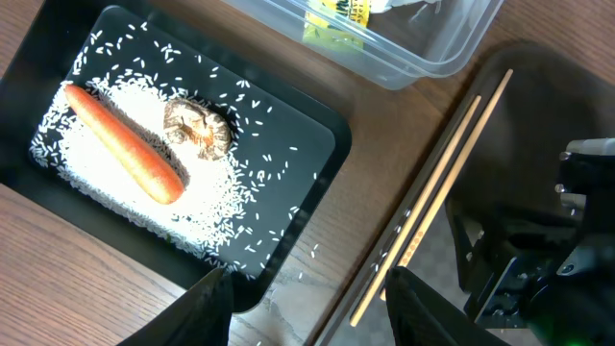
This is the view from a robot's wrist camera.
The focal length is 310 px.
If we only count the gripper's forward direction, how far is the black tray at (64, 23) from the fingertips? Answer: about 22.6 centimeters
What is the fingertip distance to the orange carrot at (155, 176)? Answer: about 21.3 centimeters
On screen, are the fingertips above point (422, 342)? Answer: yes
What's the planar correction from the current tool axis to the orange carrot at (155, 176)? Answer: 13.0 centimeters left / 4.5 centimeters down
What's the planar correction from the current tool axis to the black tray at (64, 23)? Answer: 21.2 centimeters left / 7.1 centimeters up
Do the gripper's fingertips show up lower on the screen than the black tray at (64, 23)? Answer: yes
